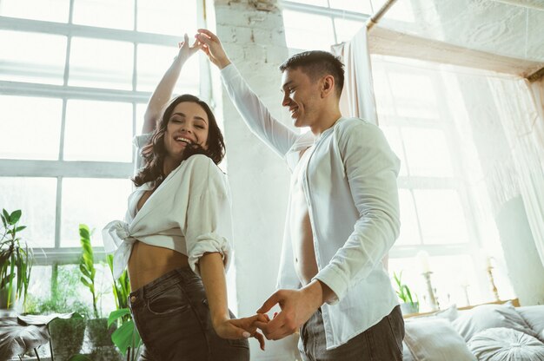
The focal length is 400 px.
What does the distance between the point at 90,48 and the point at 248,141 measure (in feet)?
5.25

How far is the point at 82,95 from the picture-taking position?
10.0 feet

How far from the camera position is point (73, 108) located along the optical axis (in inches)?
119

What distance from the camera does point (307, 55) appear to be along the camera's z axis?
158cm

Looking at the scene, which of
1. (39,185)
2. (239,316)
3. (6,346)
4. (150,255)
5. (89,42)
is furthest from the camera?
(89,42)

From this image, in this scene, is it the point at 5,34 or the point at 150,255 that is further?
the point at 5,34

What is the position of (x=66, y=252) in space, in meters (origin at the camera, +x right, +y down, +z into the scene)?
(-1.32, 0.47, 2.60)

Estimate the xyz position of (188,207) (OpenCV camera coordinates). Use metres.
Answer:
(-0.21, 0.07, 1.03)

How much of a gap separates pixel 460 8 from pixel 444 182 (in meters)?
1.21

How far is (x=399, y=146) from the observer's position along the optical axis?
2.88 meters

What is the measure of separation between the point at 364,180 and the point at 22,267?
1908 millimetres

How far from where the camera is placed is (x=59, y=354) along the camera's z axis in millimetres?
2213

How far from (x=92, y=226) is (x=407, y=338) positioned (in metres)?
2.16

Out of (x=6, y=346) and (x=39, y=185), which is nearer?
(x=6, y=346)

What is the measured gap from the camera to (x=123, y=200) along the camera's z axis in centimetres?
289

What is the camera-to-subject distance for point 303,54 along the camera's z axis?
160 cm

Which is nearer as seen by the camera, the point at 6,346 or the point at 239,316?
the point at 6,346

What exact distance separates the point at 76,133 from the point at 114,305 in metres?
1.27

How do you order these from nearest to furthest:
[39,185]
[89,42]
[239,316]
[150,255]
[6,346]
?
[150,255] → [6,346] → [239,316] → [39,185] → [89,42]

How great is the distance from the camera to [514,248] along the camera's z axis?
3756mm

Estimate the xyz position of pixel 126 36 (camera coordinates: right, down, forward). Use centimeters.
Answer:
(-121, -119, 335)

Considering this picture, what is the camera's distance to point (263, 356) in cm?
222

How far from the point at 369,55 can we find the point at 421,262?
67.2 inches
